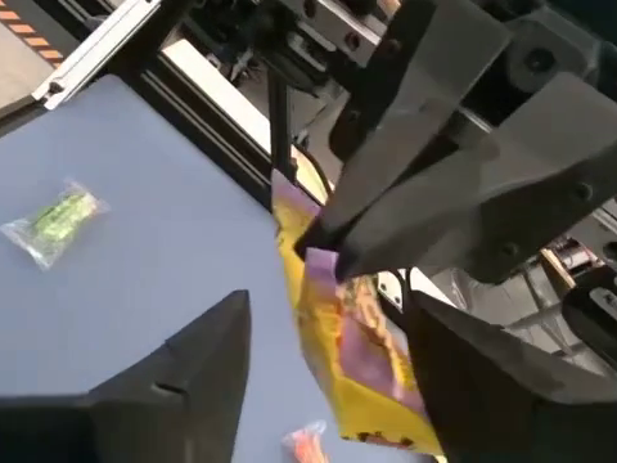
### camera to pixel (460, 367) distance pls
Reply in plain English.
Measured from the camera, pixel (460, 367) is 0.074 m away.

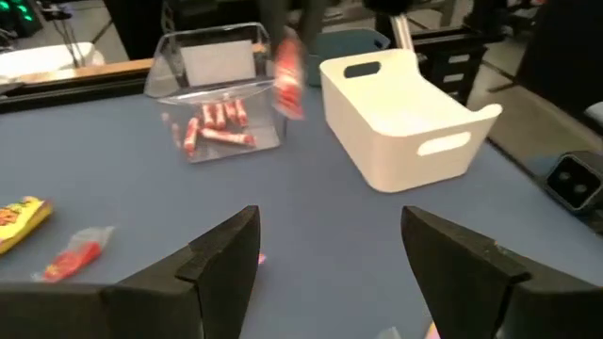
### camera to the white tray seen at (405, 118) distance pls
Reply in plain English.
Measured from the camera, the white tray seen at (405, 118) is 0.430 m away.

